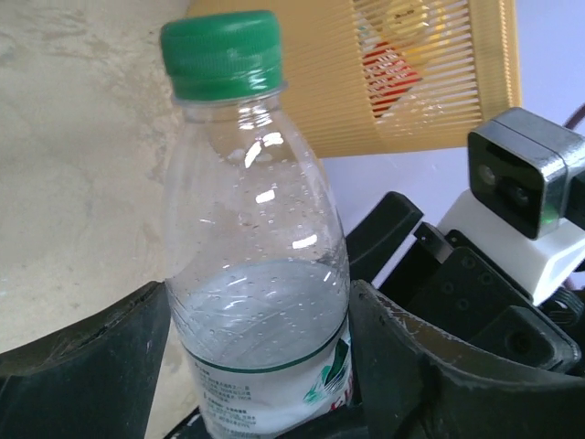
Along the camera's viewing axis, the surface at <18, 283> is 10.8 in out.
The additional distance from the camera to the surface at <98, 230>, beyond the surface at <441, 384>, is 10.3 in.
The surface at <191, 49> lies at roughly 3.8 in from the camera.
